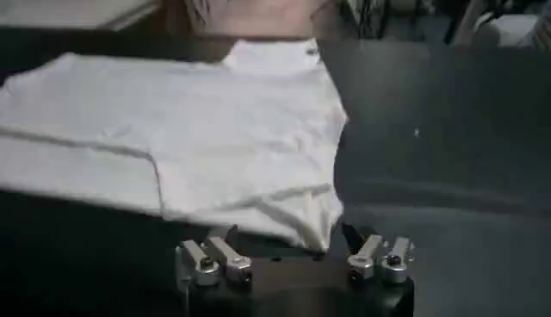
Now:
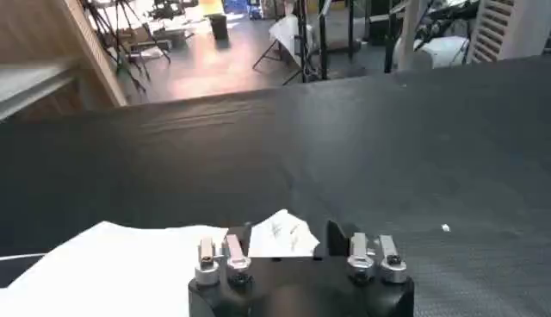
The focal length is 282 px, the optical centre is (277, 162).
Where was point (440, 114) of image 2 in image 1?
[447, 77]
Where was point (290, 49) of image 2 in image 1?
[352, 4]
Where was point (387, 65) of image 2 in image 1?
[447, 36]
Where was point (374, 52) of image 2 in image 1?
[440, 20]
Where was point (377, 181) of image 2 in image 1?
[387, 107]
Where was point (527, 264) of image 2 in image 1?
[448, 152]
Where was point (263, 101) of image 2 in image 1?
[324, 47]
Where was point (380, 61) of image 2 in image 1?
[444, 31]
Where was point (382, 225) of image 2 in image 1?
[382, 126]
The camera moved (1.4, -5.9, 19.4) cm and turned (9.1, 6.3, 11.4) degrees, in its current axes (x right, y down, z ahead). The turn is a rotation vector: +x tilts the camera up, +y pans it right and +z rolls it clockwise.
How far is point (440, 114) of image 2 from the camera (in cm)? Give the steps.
In image 1: (447, 77)
Lens distortion: small
Without the rotation = (447, 77) rotated by (-9.1, -6.3, -11.4) degrees = (388, 101)
Shift in x = 388 - 440 = -52 px
Pixels from centre = 388 - 277 = 111 px
Depth = (focal length * move right - pixels from centre * move ahead) / shift = (282 * 1.4 - 111 * 19.4) / (-52) = (394.8 - 2153.4) / (-52) = -1758.6 / (-52) = 33.8 cm
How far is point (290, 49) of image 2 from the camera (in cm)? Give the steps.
In image 1: (352, 4)
Lens distortion: small
Without the rotation = (352, 4) rotated by (-9.1, -6.3, -11.4) degrees = (290, 53)
Shift in y = 53 - 49 = 4 px, too small to triangulate
Depth by eye ~ 325.4 cm
